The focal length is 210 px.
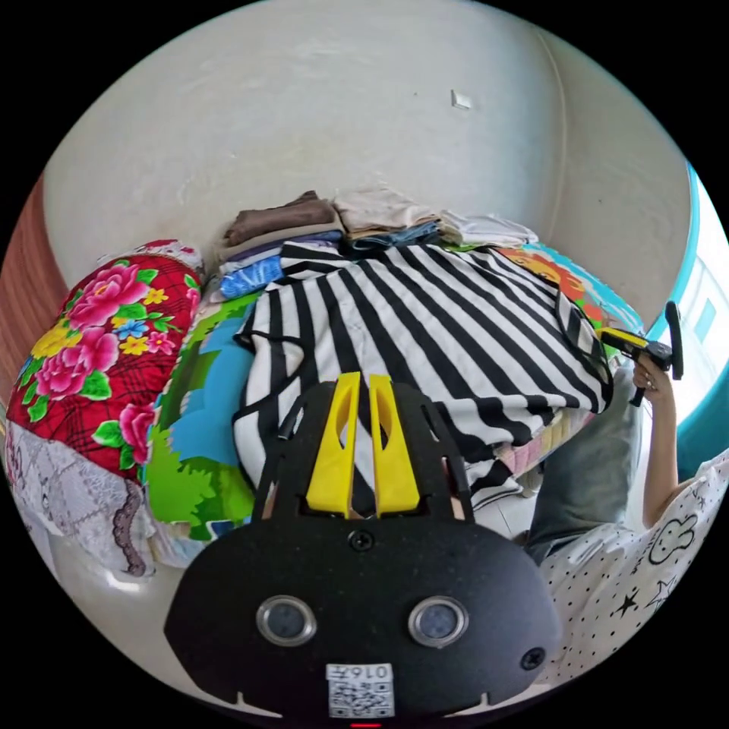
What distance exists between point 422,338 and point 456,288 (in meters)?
0.205

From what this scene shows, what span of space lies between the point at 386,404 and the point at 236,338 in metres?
0.470

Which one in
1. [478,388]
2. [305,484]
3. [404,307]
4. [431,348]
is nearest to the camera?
[305,484]

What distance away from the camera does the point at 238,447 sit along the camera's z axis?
0.249 meters

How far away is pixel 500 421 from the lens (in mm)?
254

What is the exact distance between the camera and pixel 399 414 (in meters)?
0.092

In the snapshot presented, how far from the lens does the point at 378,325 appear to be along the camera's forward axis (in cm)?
40.2

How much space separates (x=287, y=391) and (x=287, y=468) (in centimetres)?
26.7

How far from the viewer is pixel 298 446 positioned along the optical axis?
76 mm

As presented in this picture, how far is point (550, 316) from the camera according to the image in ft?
1.226

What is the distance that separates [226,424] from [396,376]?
0.285 m

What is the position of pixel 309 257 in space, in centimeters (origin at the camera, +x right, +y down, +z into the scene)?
(-17.5, -33.2, 57.1)

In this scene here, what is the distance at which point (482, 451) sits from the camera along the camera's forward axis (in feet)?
0.783

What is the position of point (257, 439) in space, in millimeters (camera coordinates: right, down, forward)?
(-149, 93, 256)

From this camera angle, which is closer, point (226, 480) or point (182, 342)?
point (226, 480)

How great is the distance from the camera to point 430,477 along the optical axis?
0.216 ft

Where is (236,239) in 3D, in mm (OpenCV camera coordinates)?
(-384, -379, 485)

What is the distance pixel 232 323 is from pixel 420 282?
490mm

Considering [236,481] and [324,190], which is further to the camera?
[324,190]

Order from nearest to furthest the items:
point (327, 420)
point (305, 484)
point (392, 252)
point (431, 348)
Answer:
point (305, 484) < point (327, 420) < point (431, 348) < point (392, 252)

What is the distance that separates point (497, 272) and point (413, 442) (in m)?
0.620

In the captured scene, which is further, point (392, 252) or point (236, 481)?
point (392, 252)

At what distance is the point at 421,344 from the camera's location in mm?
358
